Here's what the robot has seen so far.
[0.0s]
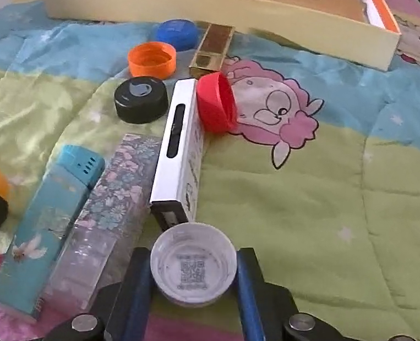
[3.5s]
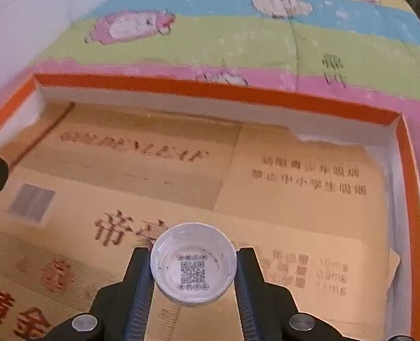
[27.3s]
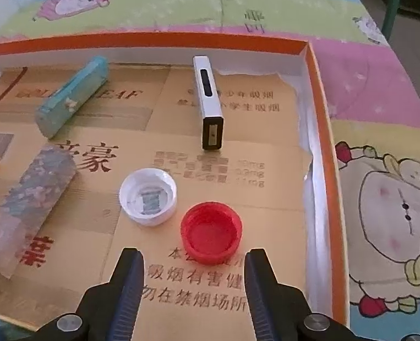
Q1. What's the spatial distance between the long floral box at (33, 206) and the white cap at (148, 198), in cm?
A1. Just about 6.4 centimetres.

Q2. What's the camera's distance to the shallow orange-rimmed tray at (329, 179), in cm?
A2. Looks like 16.8 centimetres.

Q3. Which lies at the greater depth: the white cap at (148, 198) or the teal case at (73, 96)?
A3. The teal case, it's more distant.

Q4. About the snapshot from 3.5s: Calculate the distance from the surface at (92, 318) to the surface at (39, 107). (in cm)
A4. Approximately 25.3 centimetres.

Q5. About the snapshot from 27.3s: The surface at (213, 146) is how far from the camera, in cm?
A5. It's about 20.6 centimetres away.

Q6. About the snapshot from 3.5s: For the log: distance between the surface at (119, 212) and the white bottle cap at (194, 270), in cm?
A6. Estimated: 9.1 centimetres.

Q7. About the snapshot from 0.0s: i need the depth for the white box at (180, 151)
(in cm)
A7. Close to 13.4 centimetres.

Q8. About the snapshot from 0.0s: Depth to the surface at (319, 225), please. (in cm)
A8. The depth is 14.2 centimetres.

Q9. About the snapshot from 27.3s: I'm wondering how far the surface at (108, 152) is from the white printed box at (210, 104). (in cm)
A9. Around 7.0 centimetres, point to point.

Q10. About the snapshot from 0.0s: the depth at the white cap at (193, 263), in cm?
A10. Around 11.5 centimetres.

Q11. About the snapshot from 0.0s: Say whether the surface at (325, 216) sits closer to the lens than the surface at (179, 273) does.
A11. nope

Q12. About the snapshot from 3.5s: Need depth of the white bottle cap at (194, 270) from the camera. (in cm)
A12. The white bottle cap at (194, 270) sits about 11.4 centimetres away.

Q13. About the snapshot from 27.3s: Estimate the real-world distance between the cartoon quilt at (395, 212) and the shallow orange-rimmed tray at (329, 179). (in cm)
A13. Straight line: 5.8 centimetres.

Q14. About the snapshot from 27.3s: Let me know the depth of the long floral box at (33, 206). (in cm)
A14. 16.5 centimetres, roughly.

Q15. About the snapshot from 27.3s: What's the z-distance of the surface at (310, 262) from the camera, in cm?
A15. The camera is 16.4 centimetres from the surface at (310, 262).

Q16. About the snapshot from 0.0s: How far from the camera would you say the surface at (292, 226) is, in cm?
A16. Roughly 14.1 centimetres from the viewpoint.

